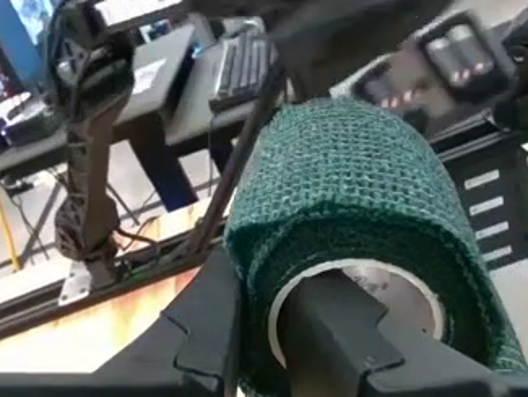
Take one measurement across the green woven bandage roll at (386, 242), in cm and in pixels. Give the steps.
Actual size ≈ 4.1 cm
Edge pixels: (235, 266), (469, 229)
Apparent size = √((469 - 235)² + (266 - 229)²) = 237 px
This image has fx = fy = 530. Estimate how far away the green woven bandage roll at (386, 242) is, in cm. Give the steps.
Distance = focal length · actual size / apparent size = 530 · 4.1 / 237 = 9.2 cm
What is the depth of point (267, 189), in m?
0.099
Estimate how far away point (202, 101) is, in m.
1.140
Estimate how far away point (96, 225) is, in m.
0.713
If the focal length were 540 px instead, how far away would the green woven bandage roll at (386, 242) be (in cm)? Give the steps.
Distance = focal length · actual size / apparent size = 540 · 4.1 / 237 = 9.3 cm
